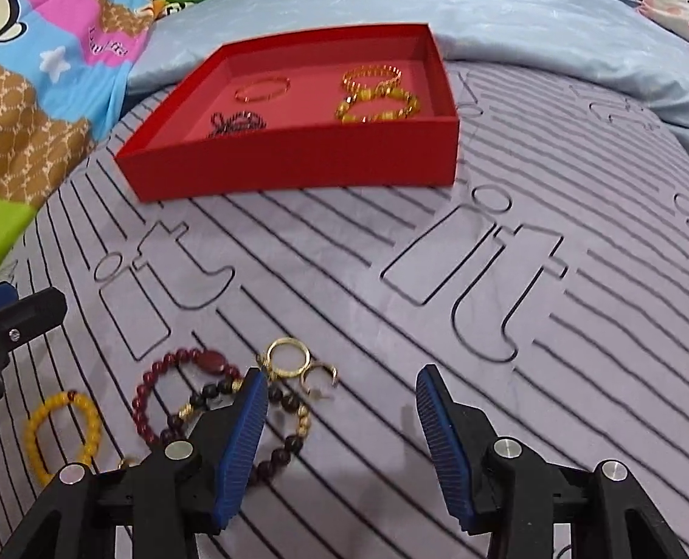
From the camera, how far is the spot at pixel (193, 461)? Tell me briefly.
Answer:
Looks like 7.1 centimetres.
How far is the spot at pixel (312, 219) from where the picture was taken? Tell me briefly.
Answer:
Estimated at 23.0 centimetres.
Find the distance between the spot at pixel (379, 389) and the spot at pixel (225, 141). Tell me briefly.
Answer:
17.1 centimetres or so.
